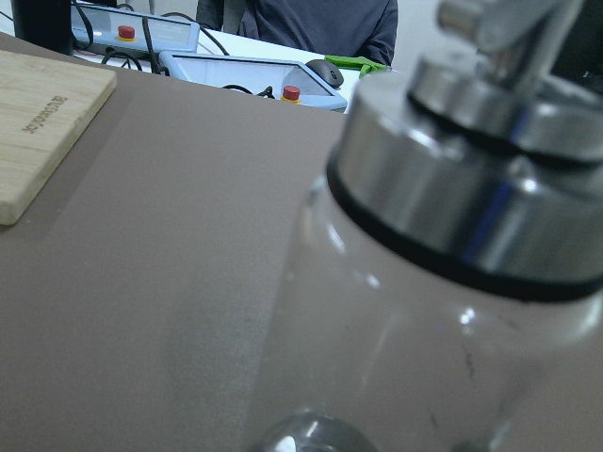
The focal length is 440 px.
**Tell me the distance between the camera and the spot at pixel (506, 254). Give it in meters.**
0.146

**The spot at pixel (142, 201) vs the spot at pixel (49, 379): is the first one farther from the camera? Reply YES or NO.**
YES

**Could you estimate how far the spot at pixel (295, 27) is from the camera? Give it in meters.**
1.296

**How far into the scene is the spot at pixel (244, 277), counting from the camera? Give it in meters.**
0.266

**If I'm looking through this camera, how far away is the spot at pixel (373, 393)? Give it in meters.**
0.209

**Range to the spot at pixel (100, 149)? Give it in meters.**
0.344

